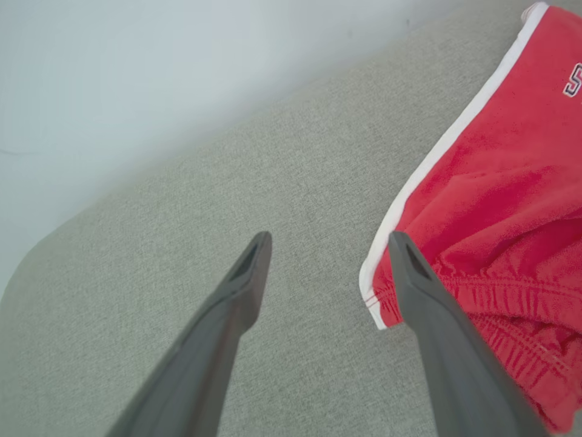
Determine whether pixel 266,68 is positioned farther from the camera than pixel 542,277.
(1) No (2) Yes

(2) Yes

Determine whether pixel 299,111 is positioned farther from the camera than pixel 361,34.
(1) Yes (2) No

(2) No

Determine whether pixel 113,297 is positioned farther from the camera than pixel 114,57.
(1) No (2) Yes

(1) No

